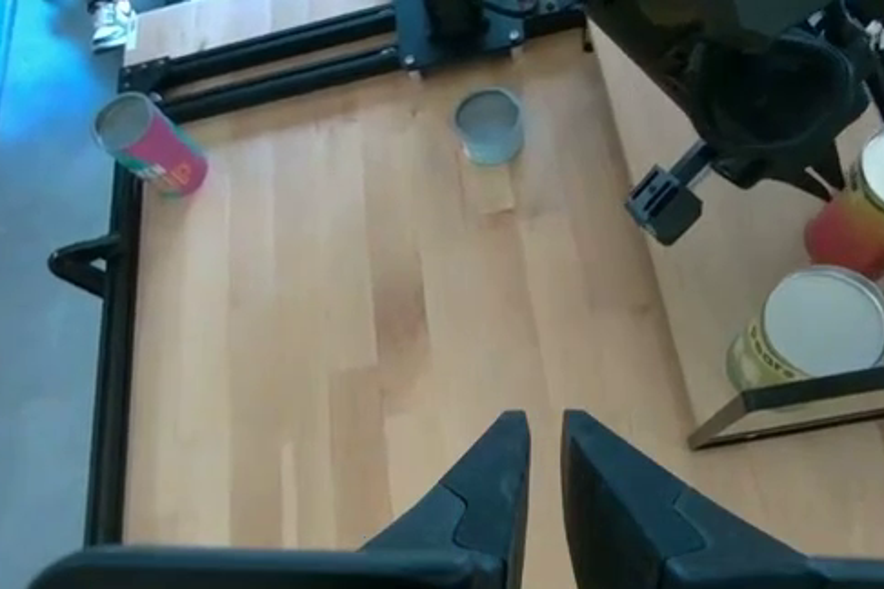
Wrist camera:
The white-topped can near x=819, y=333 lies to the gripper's right.
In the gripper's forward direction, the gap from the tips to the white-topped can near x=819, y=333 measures twenty-one centimetres.
